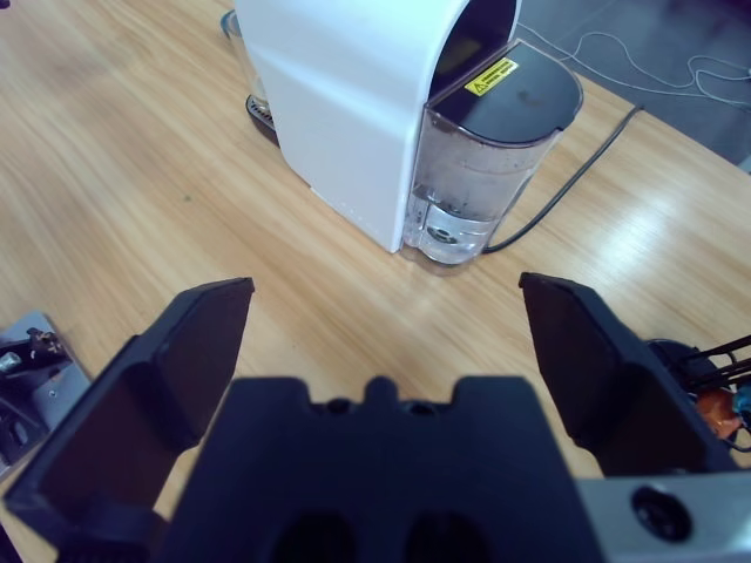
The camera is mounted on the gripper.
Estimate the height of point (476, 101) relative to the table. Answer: 167 mm
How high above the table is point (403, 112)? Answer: 156 mm
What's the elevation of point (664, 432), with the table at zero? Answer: 240 mm
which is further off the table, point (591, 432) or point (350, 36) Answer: point (591, 432)
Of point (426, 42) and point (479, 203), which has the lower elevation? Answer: point (479, 203)
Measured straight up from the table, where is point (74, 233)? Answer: 0 mm
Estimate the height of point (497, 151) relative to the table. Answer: 160 mm
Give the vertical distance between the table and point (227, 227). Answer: 0 mm
